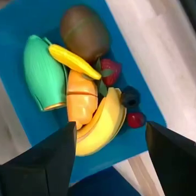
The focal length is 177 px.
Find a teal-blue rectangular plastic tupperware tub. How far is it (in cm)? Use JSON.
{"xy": [6, 32], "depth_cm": 19.9}
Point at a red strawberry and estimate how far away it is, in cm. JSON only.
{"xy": [110, 70], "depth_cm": 19.8}
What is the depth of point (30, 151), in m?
0.07
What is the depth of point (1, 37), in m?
0.20
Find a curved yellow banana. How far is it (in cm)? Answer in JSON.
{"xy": [101, 128], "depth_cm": 20.1}
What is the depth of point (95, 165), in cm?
18.5
